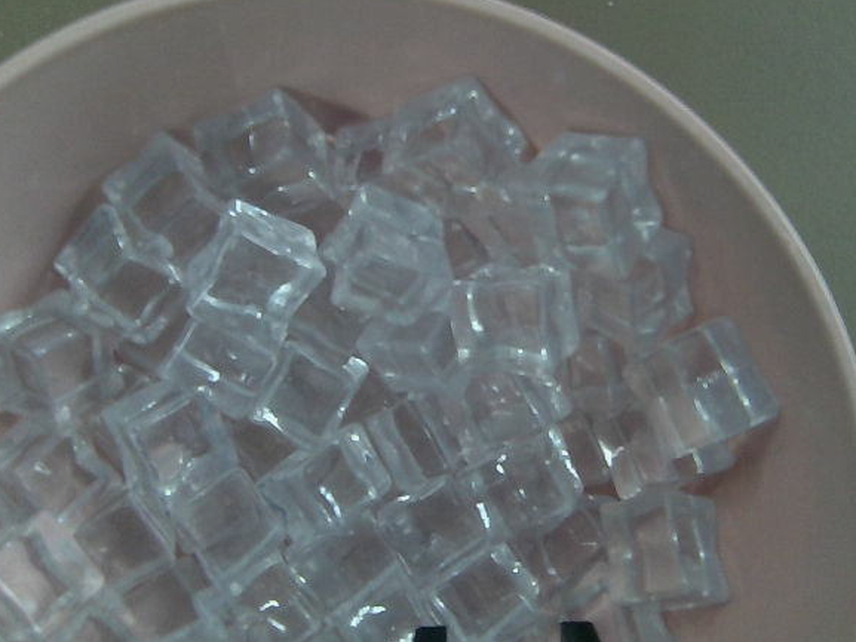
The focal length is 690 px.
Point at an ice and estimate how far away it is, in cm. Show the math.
Pixel: (258, 269)
Edge pixels: (220, 327), (288, 221)
Span in the image = sqrt((288 - 220)**2 + (327 - 221)**2) = 126 px
Actual span ~ 3.1 cm
Depth = focal length * actual span / span in the image = 690 * 3.1 / 126 = 17.0 cm
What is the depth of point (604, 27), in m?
0.225
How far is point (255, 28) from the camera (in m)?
0.146
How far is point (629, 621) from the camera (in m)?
0.171
